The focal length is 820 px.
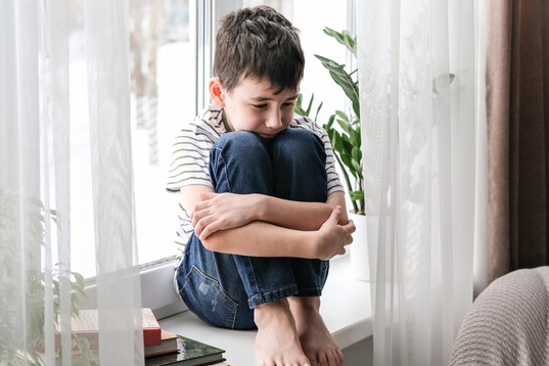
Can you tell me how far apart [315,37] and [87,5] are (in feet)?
4.27

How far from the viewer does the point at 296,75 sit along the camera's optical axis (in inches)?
61.8

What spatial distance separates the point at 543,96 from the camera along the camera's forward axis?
7.51ft

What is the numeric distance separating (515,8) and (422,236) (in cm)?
76

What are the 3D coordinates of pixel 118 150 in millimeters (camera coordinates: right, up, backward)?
(-210, 43, -1103)

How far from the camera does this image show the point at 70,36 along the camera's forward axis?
1057 millimetres

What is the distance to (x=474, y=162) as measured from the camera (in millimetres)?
1892

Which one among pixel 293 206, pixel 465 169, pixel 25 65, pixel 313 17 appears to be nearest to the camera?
pixel 25 65

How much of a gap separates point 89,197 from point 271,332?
20.4 inches

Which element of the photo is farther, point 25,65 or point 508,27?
point 508,27

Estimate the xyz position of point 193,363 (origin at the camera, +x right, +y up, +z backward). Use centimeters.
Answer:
(-14, -31, -139)

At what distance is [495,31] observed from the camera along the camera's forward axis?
2081 mm

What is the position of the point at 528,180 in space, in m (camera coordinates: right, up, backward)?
(0.70, 0.01, -2.27)

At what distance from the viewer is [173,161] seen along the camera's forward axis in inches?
63.3

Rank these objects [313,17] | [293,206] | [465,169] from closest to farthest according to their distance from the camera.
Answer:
1. [293,206]
2. [465,169]
3. [313,17]

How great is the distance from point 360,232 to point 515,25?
26.6 inches

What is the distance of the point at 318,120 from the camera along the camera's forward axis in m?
2.32

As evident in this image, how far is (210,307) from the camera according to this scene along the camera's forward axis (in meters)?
1.63

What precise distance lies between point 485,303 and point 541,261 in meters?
0.79

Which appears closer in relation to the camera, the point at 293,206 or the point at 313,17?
the point at 293,206

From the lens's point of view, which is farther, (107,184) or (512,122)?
(512,122)

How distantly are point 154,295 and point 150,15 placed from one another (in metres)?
0.59

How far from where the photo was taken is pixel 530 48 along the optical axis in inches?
88.0
